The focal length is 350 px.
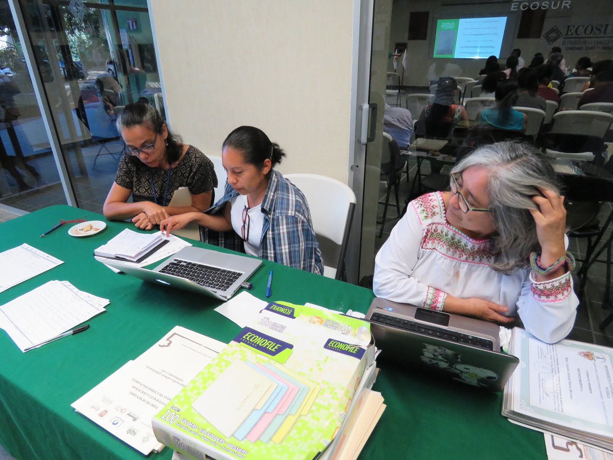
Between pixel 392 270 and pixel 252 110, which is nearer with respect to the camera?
pixel 392 270

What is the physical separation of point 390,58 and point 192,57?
1405mm

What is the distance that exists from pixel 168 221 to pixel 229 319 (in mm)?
775

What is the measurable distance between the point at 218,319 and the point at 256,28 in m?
1.90

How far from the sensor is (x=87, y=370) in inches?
37.4

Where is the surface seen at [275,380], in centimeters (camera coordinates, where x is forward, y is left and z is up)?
(71, 6, -30)

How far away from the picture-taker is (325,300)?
1206 mm

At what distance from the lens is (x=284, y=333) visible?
820 millimetres

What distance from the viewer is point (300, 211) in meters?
1.57

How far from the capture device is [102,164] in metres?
3.77

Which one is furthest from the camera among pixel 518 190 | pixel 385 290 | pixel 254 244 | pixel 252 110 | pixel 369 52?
pixel 252 110

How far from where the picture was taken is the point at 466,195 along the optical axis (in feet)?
3.56

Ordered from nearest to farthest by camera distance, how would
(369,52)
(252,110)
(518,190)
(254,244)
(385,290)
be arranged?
1. (518,190)
2. (385,290)
3. (254,244)
4. (369,52)
5. (252,110)

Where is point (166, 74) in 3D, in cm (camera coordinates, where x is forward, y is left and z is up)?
(270, 107, 118)

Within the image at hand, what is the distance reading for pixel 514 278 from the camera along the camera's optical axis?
3.82ft

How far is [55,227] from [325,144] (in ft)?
5.14

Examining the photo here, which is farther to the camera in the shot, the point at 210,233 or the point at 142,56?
the point at 142,56

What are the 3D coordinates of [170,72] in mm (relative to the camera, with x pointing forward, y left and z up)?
(2678, 1025, 1187)

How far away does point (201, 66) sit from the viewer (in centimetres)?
253

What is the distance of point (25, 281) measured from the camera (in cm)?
134

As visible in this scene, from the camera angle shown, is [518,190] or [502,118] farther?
[502,118]

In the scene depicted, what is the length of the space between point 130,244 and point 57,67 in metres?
2.71

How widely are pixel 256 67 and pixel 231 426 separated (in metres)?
2.23
